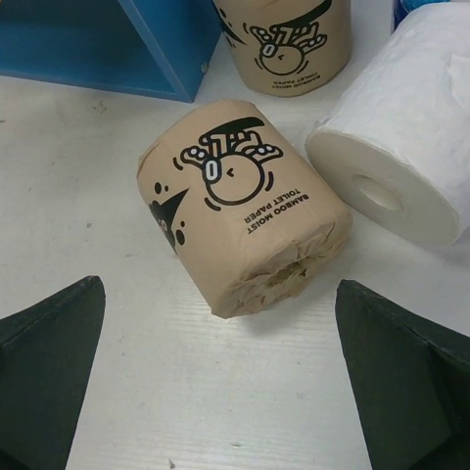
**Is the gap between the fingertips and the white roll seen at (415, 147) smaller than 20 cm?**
yes

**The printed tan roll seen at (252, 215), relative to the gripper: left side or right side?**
right

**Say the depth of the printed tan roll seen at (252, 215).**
23.8 cm

